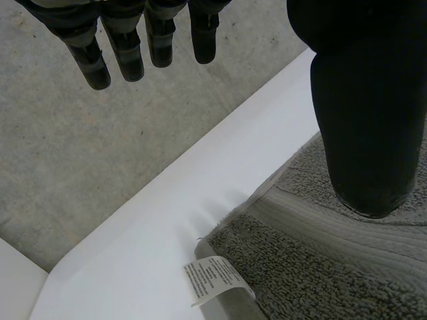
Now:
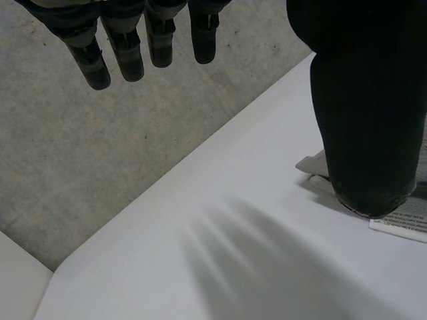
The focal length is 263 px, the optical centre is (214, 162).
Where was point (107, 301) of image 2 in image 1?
[104, 303]
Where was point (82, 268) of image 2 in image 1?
[77, 269]
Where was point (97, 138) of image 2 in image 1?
[91, 134]
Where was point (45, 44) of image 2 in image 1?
[34, 36]
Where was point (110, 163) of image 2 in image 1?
[105, 159]
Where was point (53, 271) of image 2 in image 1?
[48, 272]
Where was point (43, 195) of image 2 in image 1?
[36, 193]
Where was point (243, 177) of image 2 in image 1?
[244, 173]
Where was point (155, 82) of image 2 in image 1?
[151, 76]
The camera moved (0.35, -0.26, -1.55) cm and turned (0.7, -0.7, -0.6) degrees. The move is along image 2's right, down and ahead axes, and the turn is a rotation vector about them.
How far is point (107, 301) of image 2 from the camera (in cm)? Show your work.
In image 1: (104, 303)
Lens distortion: small
Without the rotation = (104, 303) rotated by (-0.7, 0.7, 0.6) degrees = (106, 305)
Parallax in y = 305 − 301 = 4 px, too small to triangulate
Estimated depth ≈ 32.4 cm
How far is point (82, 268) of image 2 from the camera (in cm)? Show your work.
In image 1: (77, 269)
Lens distortion: small
Without the rotation = (77, 269) rotated by (-0.7, 0.7, 0.6) degrees = (79, 271)
Parallax in x = 79 − 82 = -3 px, too small to triangulate
Estimated depth ≈ 47.5 cm
